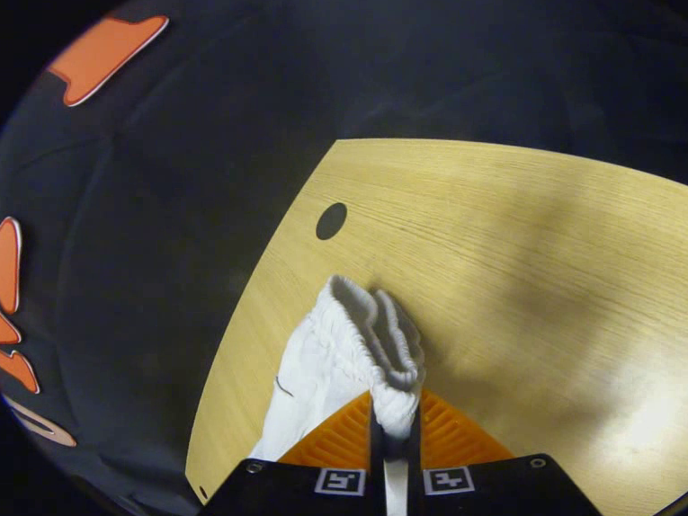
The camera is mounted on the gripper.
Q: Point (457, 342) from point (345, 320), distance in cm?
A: 7.5 cm
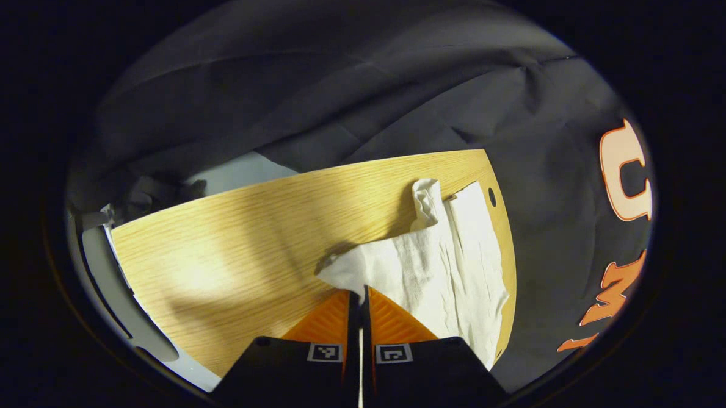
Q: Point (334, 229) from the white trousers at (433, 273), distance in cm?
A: 11.1 cm
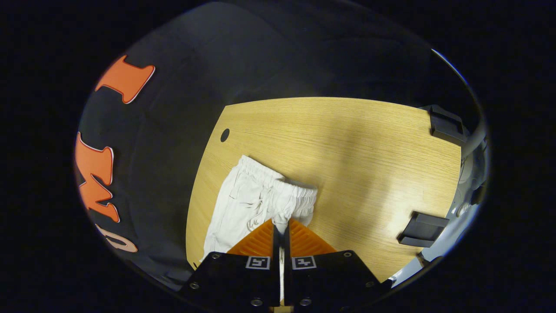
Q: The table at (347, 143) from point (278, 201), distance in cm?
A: 14.9 cm
